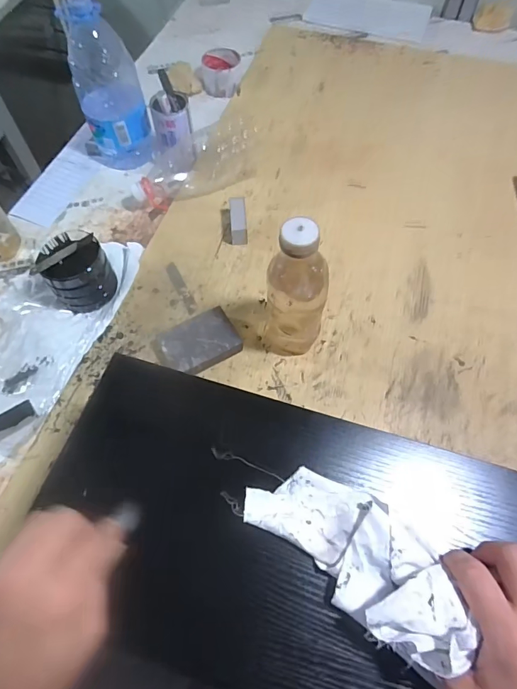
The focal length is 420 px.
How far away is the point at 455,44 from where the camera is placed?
3.399 ft

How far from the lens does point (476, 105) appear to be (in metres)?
0.904

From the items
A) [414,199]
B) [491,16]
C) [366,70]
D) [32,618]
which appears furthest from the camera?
[491,16]

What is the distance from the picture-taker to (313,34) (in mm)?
1016

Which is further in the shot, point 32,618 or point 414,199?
point 414,199

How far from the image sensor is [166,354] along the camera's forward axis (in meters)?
0.559

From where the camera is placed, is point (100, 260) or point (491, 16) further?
point (491, 16)

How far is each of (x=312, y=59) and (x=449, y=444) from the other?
0.901 meters

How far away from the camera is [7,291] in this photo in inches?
25.48

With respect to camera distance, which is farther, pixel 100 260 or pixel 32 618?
pixel 100 260

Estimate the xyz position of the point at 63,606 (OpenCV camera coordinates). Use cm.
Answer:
(-11.4, 15.4, 24.6)

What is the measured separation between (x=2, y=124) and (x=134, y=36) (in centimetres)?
72.2

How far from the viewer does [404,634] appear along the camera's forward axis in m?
0.267

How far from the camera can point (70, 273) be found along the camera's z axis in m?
0.578

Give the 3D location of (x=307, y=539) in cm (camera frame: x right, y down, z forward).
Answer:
(3.7, 14.8, 31.9)

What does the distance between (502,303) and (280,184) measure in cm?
42.0

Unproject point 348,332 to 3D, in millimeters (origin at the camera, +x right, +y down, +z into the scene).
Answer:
(130, -17, 607)

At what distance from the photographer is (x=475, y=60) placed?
1.002m

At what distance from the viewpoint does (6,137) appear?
1.742 m

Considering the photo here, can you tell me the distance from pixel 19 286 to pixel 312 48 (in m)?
0.850

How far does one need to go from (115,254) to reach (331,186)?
39.8 cm

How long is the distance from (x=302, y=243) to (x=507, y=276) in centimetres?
43.0

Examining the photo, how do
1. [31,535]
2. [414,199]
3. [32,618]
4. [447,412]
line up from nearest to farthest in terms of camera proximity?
[32,618], [31,535], [447,412], [414,199]
